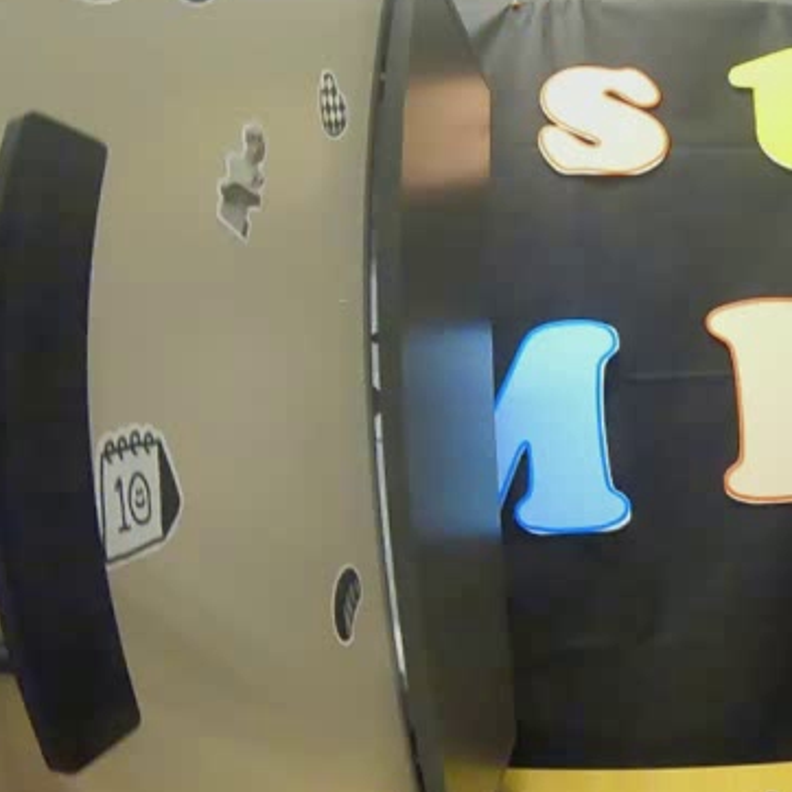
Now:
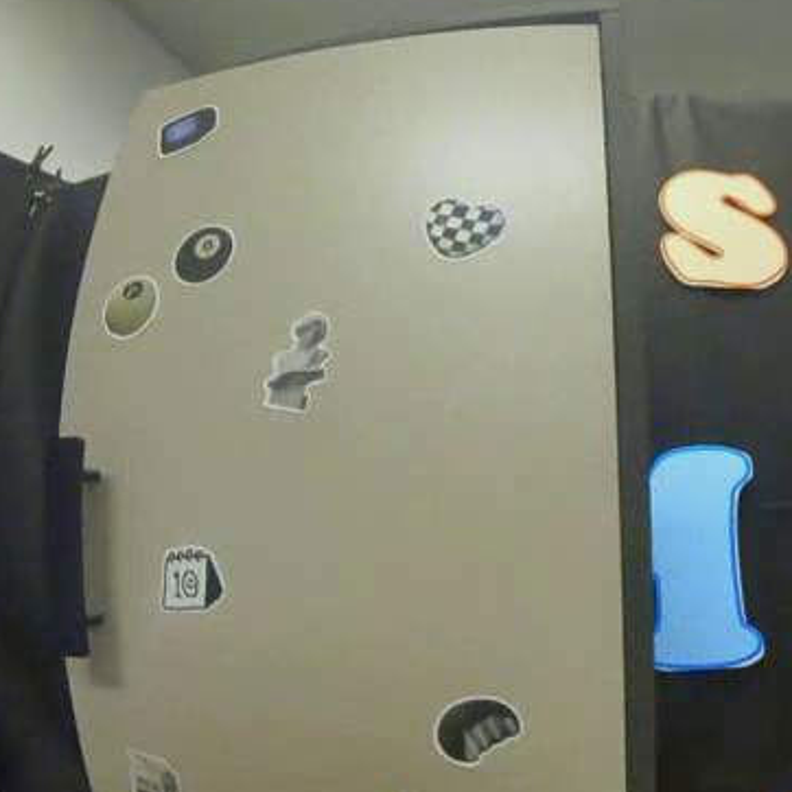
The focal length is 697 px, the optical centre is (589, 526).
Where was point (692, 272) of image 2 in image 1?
[567, 161]
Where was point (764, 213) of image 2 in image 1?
[647, 104]
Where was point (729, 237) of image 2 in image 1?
[609, 127]
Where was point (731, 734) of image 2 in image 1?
[597, 597]
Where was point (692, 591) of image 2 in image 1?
[559, 458]
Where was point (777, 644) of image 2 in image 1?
[644, 509]
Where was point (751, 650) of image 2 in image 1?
[618, 515]
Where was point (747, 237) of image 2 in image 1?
[627, 127]
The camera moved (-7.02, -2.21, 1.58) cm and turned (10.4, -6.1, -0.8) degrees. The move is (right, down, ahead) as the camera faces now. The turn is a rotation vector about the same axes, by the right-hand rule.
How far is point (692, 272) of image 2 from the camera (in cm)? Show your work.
Same point in image 1: (567, 161)
Lens distortion: too large to triangulate
Depth by eye: about 89.8 cm
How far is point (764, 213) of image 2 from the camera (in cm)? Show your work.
Same point in image 1: (647, 104)
Lens distortion: too large to triangulate
Depth by eye: about 89.8 cm
